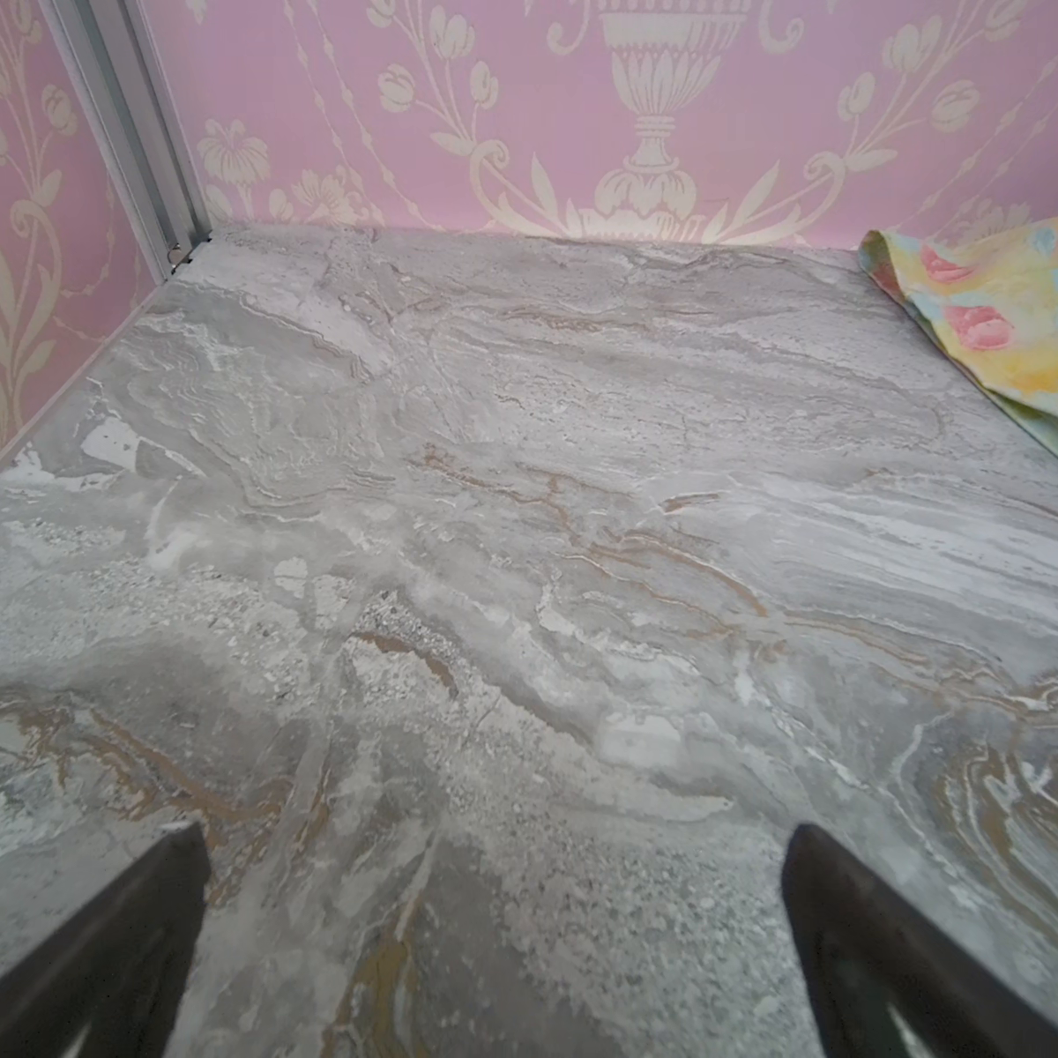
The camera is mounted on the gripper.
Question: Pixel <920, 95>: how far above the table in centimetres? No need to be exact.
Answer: approximately 6 cm

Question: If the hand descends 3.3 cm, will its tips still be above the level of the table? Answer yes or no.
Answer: yes

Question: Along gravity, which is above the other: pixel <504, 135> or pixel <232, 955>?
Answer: pixel <504, 135>

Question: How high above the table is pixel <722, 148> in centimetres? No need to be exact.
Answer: approximately 4 cm

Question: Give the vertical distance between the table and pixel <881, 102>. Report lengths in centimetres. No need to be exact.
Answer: approximately 6 cm

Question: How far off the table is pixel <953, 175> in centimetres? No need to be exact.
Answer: approximately 3 cm

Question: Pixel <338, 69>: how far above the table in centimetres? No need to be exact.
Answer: approximately 7 cm

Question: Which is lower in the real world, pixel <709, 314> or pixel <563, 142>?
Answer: pixel <709, 314>

